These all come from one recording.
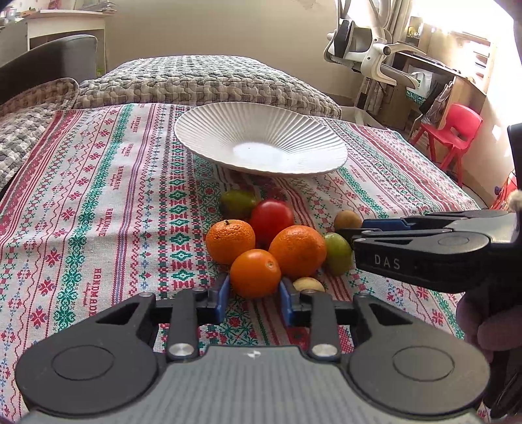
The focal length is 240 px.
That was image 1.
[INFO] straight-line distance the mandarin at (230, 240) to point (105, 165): 7.6 inches
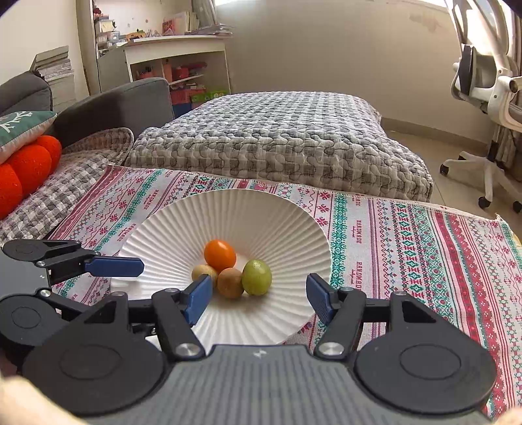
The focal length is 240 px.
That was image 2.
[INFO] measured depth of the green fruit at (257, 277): 7.9 inches
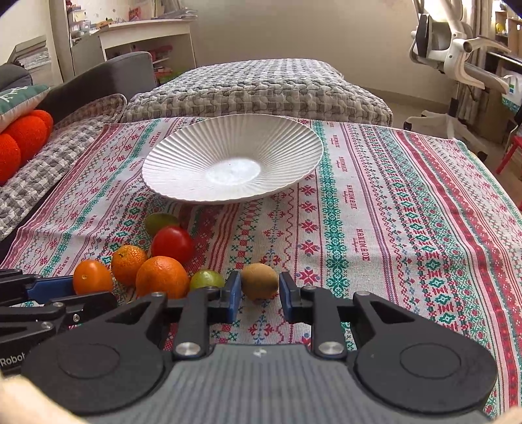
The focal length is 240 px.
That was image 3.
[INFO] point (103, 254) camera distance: 8.4 inches
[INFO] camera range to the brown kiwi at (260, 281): 5.5 inches
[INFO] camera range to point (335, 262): 7.3 inches
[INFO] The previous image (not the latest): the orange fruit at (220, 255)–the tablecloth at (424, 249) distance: 9.5 inches
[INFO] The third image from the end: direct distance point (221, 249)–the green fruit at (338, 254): 3.5 inches
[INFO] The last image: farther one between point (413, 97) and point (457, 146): point (413, 97)
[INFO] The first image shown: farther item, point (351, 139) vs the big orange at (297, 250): point (351, 139)
